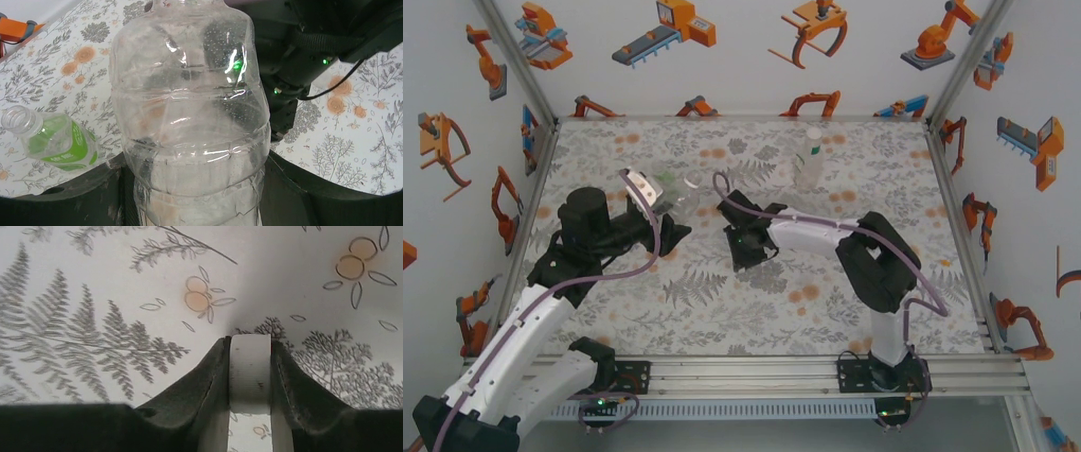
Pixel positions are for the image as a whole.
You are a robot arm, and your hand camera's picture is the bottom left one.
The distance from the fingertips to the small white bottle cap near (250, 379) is 1.8 cm.
